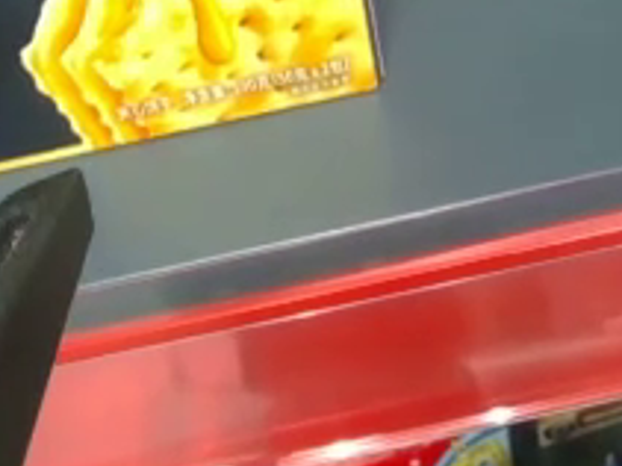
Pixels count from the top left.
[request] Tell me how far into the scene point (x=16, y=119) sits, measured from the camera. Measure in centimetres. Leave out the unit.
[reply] 21.4
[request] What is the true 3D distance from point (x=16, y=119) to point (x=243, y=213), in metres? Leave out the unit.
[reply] 0.054
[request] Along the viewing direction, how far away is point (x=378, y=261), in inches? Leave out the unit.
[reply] 8.0
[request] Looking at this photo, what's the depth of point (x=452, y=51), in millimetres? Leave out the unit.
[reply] 227
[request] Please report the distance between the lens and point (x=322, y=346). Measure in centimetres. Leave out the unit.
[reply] 20.6
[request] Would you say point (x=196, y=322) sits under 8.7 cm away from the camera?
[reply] No.
